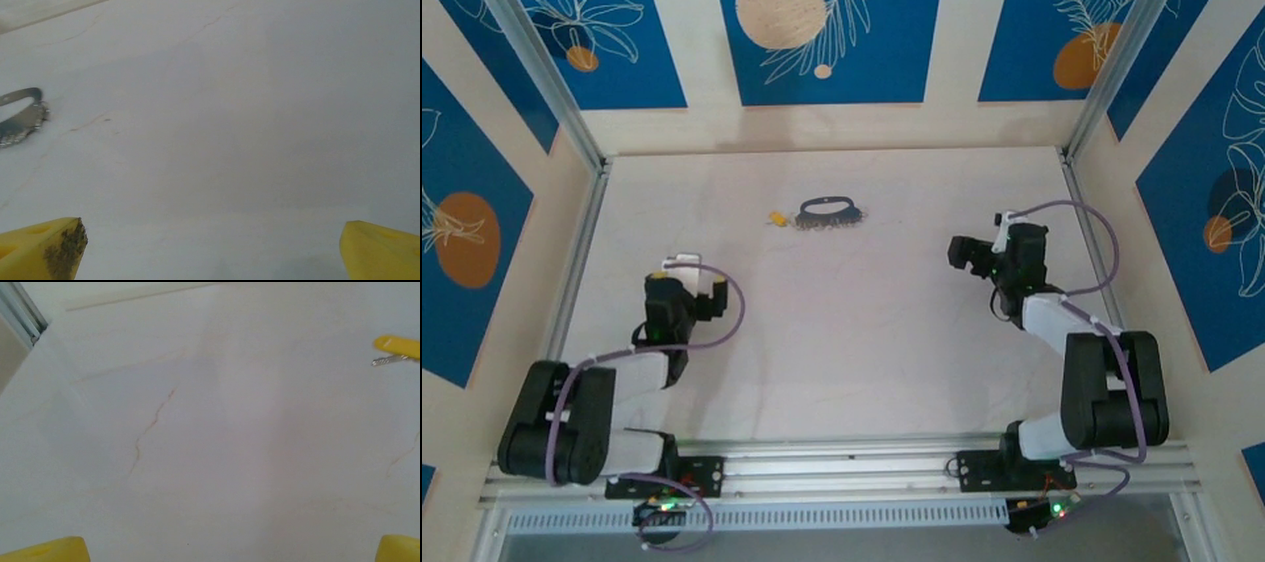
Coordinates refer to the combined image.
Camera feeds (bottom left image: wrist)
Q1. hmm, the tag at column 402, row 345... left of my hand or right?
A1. For the tag at column 402, row 345, it's right.

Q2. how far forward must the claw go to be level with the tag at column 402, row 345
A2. Around 0.202m forward.

